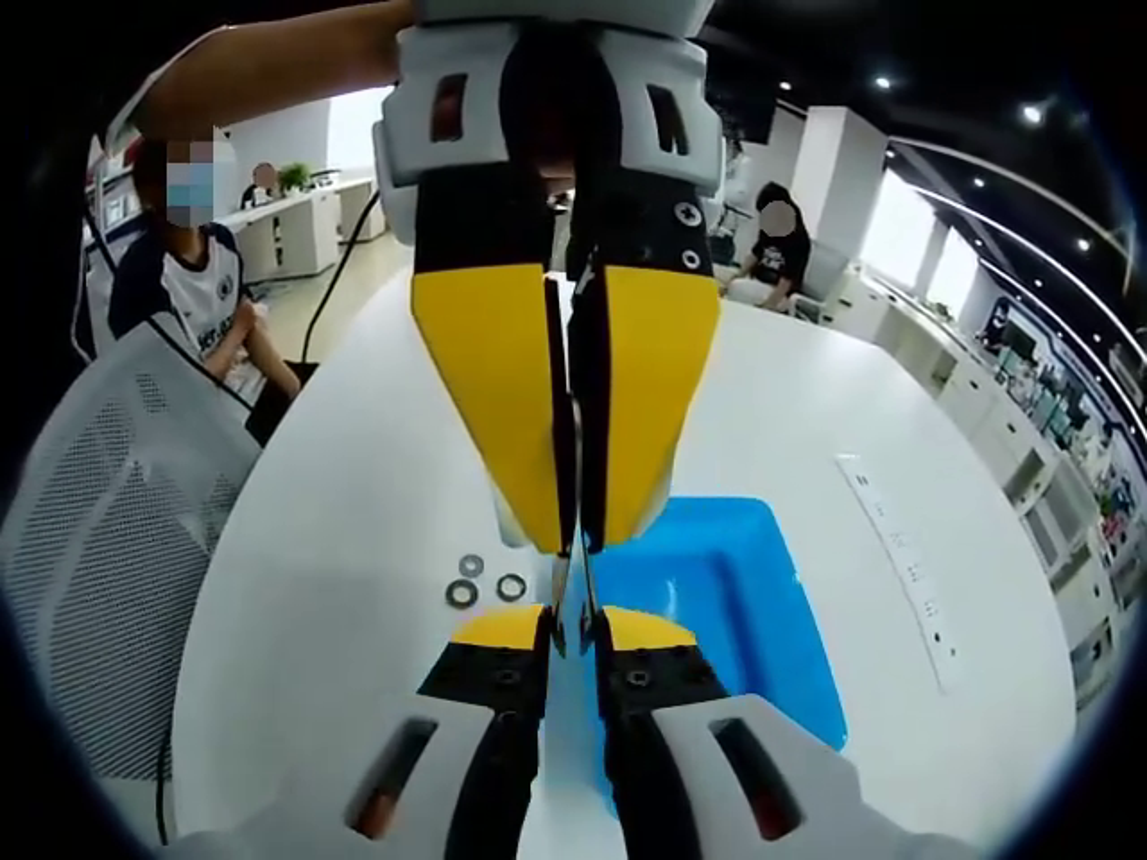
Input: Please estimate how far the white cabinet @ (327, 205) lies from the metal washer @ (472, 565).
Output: Roughly 353.2 cm.
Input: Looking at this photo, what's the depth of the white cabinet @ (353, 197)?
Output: The depth is 273.3 cm.
